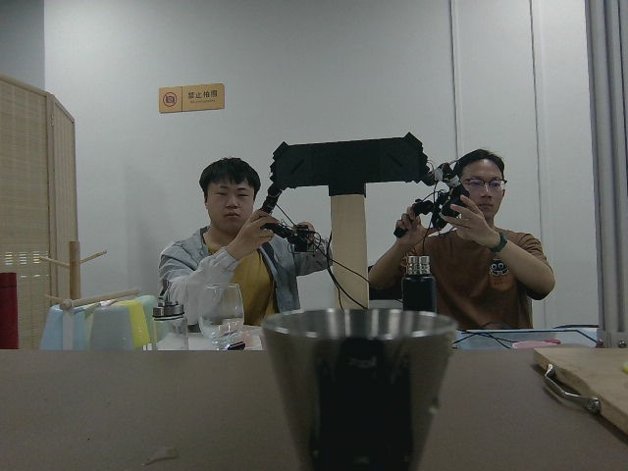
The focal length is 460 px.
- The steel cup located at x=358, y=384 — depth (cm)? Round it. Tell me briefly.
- About 20 cm.
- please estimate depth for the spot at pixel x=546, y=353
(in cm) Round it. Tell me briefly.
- Somewhere near 53 cm.
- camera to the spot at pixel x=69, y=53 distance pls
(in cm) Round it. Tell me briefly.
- Close to 279 cm.
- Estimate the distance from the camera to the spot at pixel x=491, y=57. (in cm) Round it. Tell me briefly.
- Its depth is about 248 cm.
